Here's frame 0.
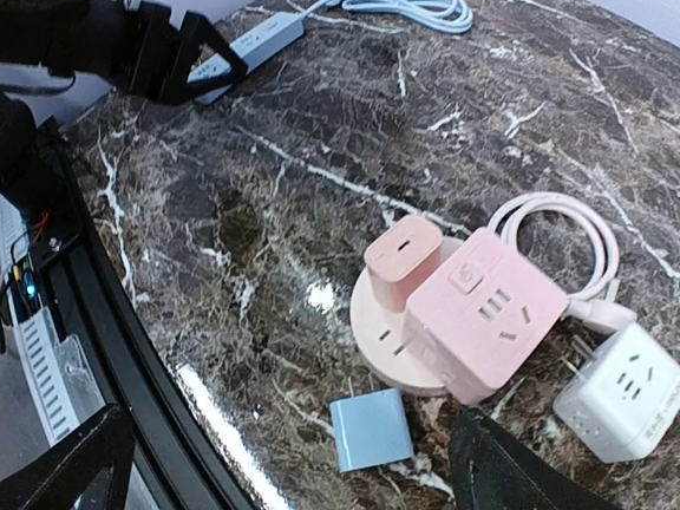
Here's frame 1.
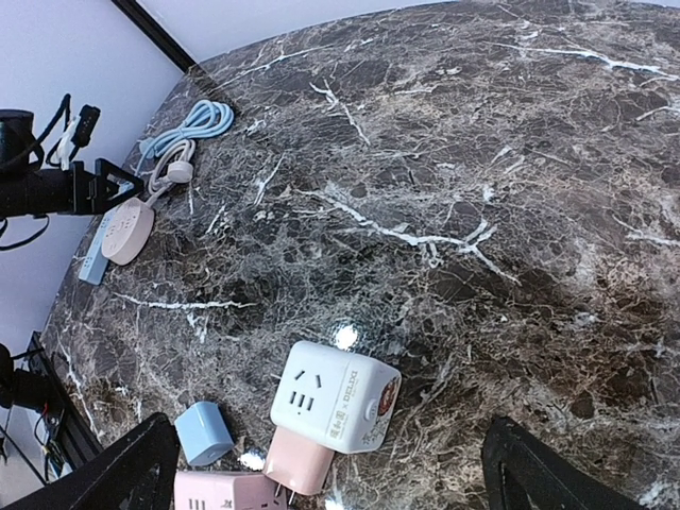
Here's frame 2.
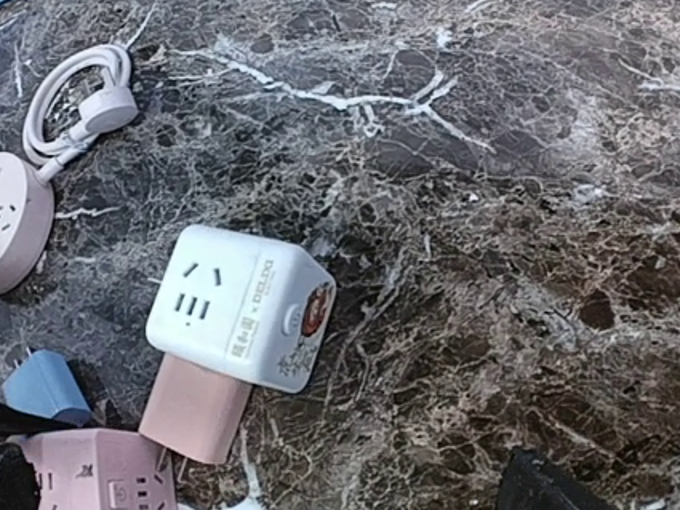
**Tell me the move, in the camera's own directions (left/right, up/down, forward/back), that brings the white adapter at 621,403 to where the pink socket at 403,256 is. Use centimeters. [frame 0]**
Left 10.7cm, then up 7.3cm, then forward 6.3cm.

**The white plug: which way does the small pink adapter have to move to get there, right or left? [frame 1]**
Right.

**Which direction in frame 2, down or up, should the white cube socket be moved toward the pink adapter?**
Down.

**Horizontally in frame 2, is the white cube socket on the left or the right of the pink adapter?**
Right.

